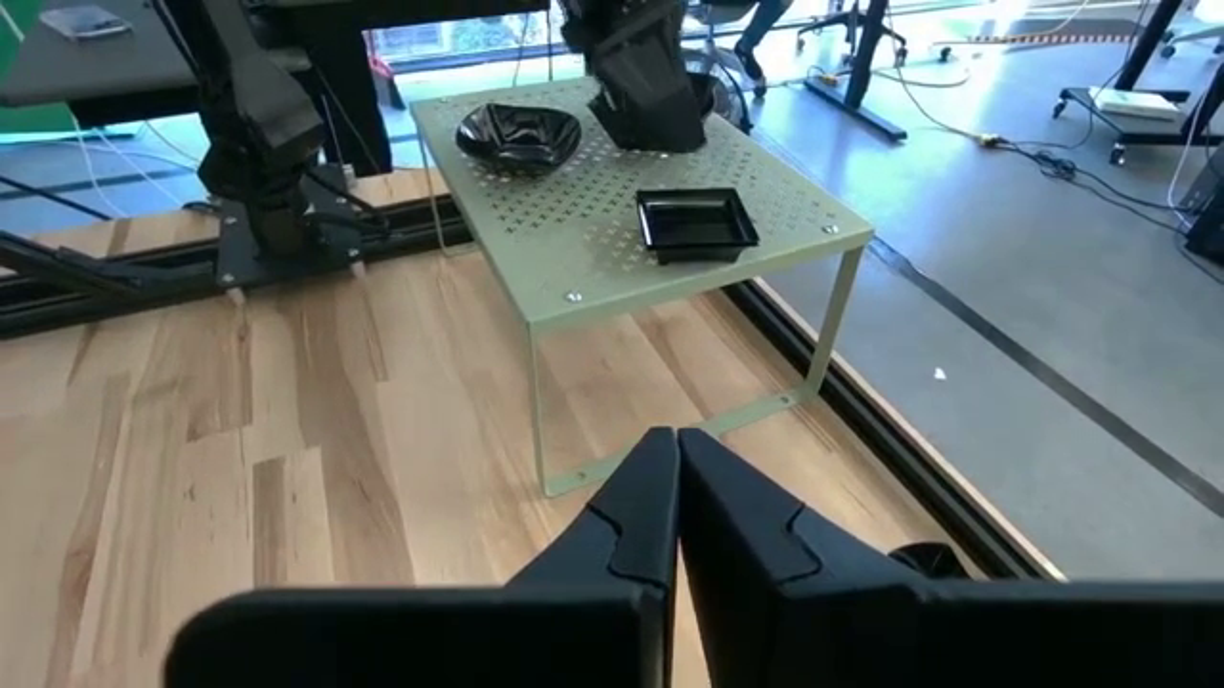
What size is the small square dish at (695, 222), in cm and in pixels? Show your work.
Actual span ≈ 6.4 cm
Opposite edges: (642, 227), (753, 223)
Span in pixels = √((753 - 642)² + (227 - 223)²) = 111 px
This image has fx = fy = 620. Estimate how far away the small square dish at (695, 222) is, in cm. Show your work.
Distance from the camera = focal length × actual span / span in pixels = 620 × 6.4 / 111 = 35.7 cm
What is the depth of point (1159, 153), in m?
2.813
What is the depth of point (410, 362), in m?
0.503
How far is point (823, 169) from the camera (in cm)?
269.3
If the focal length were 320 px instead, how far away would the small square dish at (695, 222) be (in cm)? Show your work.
Distance from the camera = focal length × actual span / span in pixels = 320 × 6.4 / 111 = 18.5 cm
